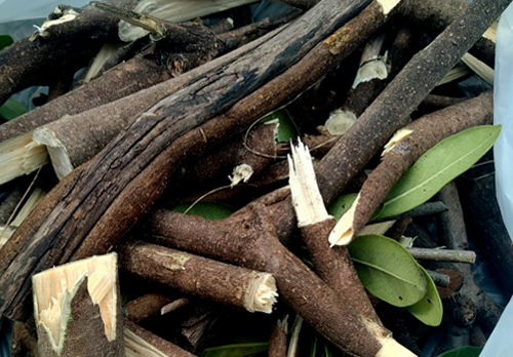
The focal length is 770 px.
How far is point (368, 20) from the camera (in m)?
0.507
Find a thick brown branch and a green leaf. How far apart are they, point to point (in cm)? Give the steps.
Thick brown branch: at (406, 157), depth ≈ 47.9 cm
Green leaf: at (438, 168), depth ≈ 47.7 cm
Difference across the image ≈ 2.1 cm
Depth difference = 47.9 − 47.7 = 0.2 cm
Straight-line distance = √(difference across the image² + depth difference²) = √(2.1² + 0.2²) = 2.1 cm
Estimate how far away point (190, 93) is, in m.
0.471
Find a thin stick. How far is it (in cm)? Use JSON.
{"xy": [443, 254], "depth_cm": 49.0}
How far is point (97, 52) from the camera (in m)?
0.590
